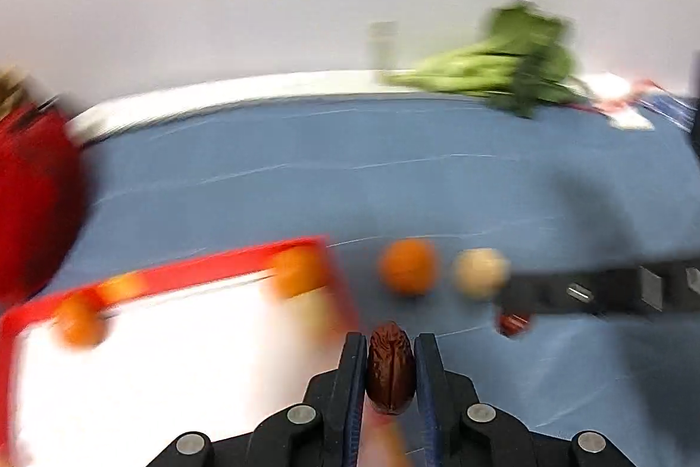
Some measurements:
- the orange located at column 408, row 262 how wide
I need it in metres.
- ~0.035 meters.
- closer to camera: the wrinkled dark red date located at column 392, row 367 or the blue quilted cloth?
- The wrinkled dark red date.
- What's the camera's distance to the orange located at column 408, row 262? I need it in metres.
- ~0.211 meters.
